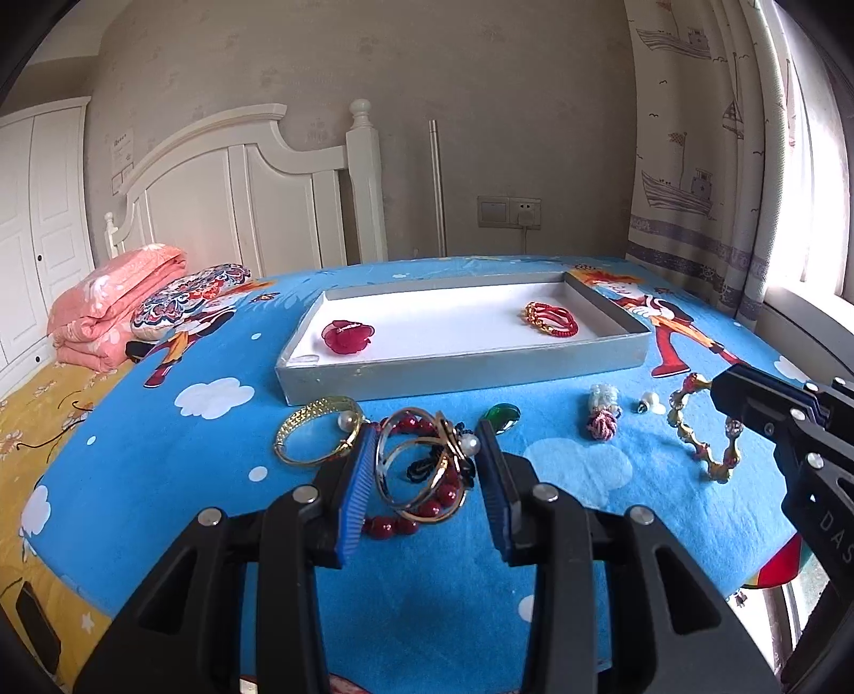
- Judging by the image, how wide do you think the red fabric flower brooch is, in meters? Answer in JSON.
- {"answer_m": 0.031}
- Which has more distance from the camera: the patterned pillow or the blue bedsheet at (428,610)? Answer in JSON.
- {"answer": "patterned pillow"}
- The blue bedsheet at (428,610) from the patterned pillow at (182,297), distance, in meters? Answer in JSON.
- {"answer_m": 0.813}
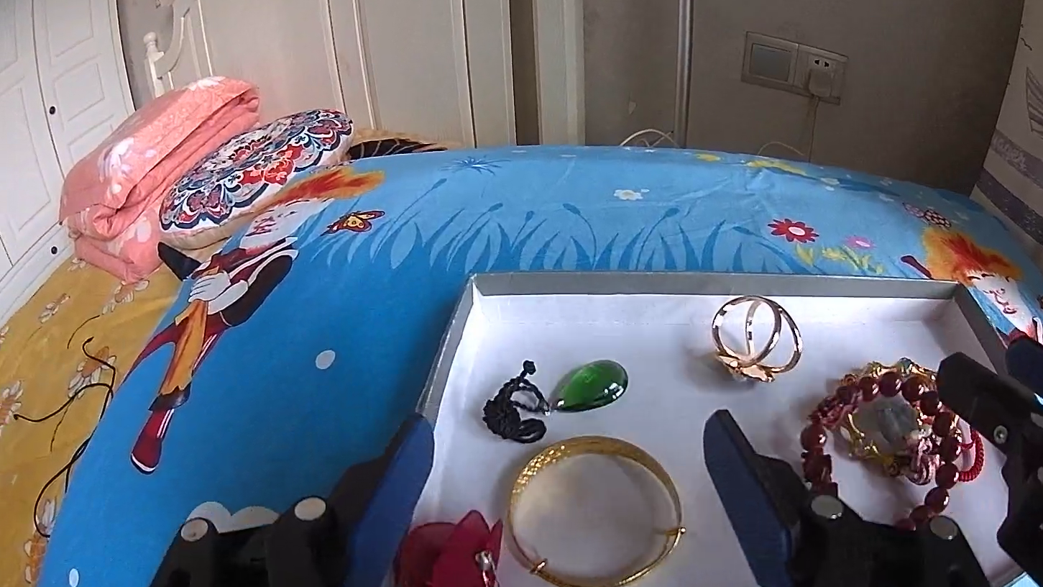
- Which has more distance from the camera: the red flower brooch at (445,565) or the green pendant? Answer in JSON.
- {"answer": "green pendant"}
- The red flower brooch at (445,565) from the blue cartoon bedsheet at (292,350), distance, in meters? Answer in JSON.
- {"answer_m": 0.175}
